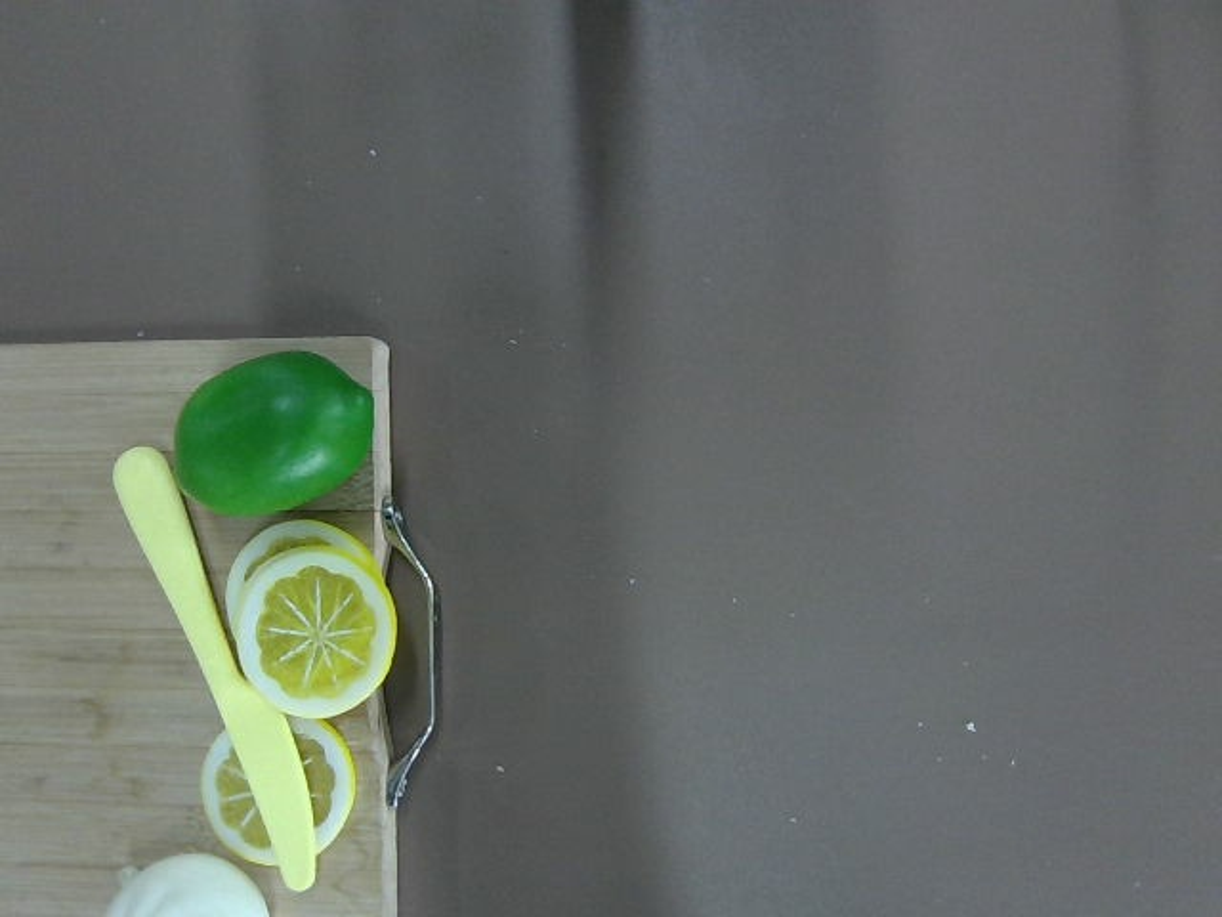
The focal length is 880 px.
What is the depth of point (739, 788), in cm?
33.1
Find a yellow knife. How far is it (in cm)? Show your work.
Position in the image: (216, 660)
Edge pixels: (132, 449), (316, 866)
Size in pixels = √((316 − 132)² + (866 − 449)²) = 456 px
True size ≈ 16.7 cm
Depth = focal length × true size / size in pixels = 880 × 16.7 / 456 = 32.2 cm
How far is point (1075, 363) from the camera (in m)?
0.320
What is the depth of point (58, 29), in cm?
35.1
